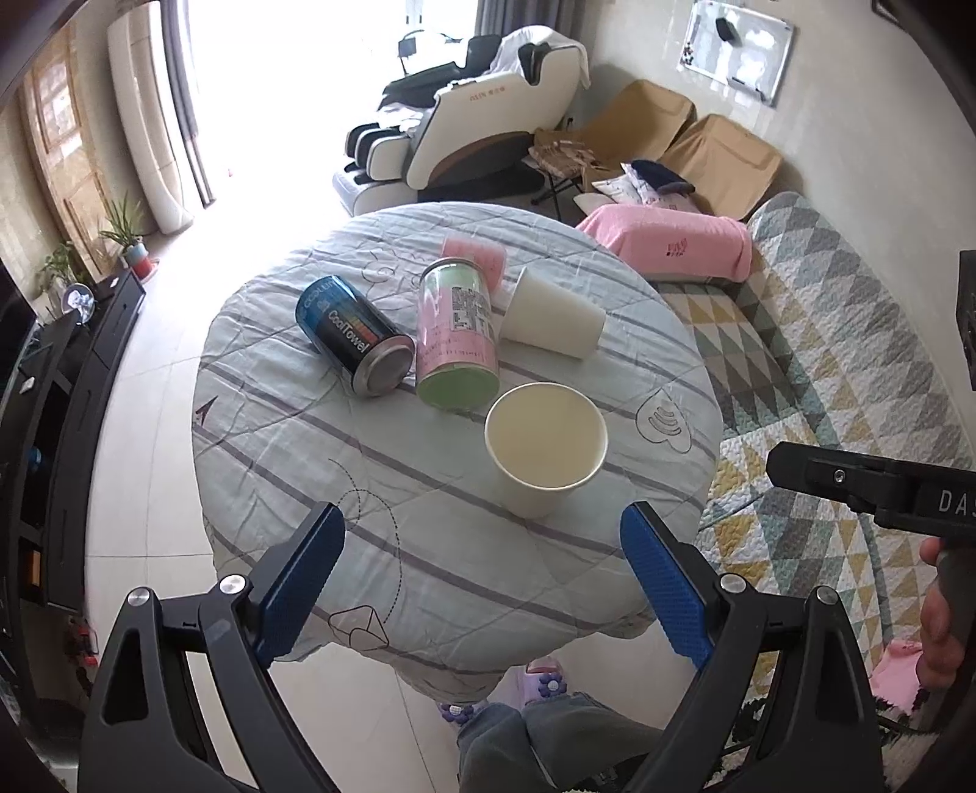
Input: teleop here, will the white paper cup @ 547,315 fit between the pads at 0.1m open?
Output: yes
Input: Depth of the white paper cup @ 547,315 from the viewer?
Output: 32.1cm
